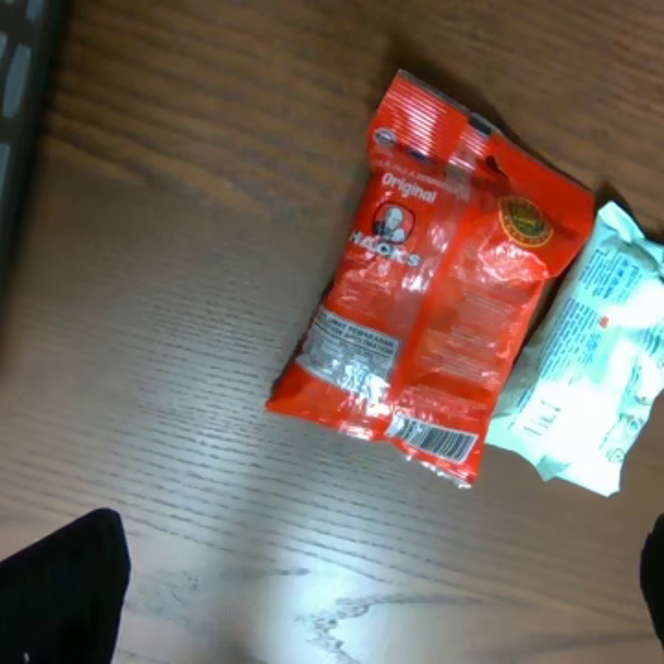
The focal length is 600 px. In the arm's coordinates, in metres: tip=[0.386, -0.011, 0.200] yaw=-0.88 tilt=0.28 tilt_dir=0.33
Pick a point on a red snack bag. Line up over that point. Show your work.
Red snack bag: pixel (473, 227)
Spot straight below the gripper: (337, 331)
Offset right in the picture ≈ 0.059 m
Offset up in the picture ≈ 0.046 m
Picture right, in the arm's axes = (cos(yaw), sin(yaw)) = (cos(-0.88), sin(-0.88)) = (0.637, -0.771)
Picture up, in the arm's axes = (-sin(yaw), cos(yaw)) = (0.771, 0.637)
Move = offset right × picture right + offset up × picture up = 0.059 × (0.637, -0.771) + 0.046 × (0.771, 0.637) = (0.073, -0.016) m
Goal = tip + move = (0.386, -0.011) + (0.073, -0.016) = (0.459, -0.027) m
Length of the move = √(0.073² + (-0.016)²) = 0.075 m
Lined up already (within 0.02 m)? 0.075 ≥ 0.02, so no
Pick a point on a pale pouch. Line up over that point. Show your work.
Pale pouch: pixel (637, 314)
Spot straight below the gripper: (337, 331)
Offset right in the picture ≈ 0.142 m
Offset up in the picture ≈ 0.007 m
Picture right, in the arm's axes = (cos(yaw), sin(yaw)) = (cos(-0.88), sin(-0.88)) = (0.637, -0.771)
Picture up, in the arm's axes = (-sin(yaw), cos(yaw)) = (0.771, 0.637)
Move = offset right × picture right + offset up × picture up = 0.142 × (0.637, -0.771) + 0.007 × (0.771, 0.637) = (0.096, -0.105) m
Goal = tip + move = (0.386, -0.011) + (0.096, -0.105) = (0.482, -0.116) m
Length of the move = √(0.096² + (-0.105)²) = 0.142 m
Lined up already (within 0.02 m)? 0.142 ≥ 0.02, so no
